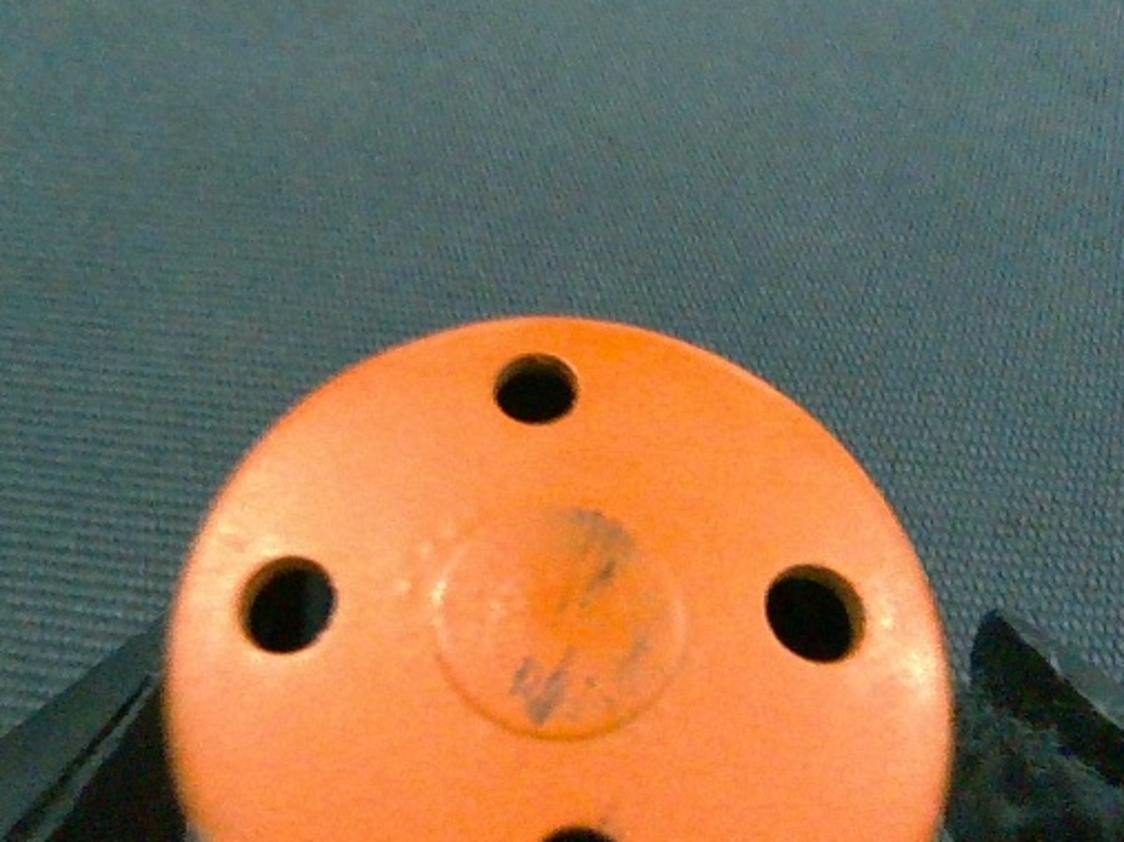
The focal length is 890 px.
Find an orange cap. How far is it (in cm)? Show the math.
Position in the image: (563, 625)
Edge pixels: (174, 620), (938, 620)
Apparent span = 938 − 174 = 764 px
True span ≈ 5.9 cm
Depth = focal length × true span ÷ apparent span = 890 × 5.9 ÷ 764 = 6.9 cm
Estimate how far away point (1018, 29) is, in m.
0.226
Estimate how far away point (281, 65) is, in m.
0.210
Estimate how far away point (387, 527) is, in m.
0.067
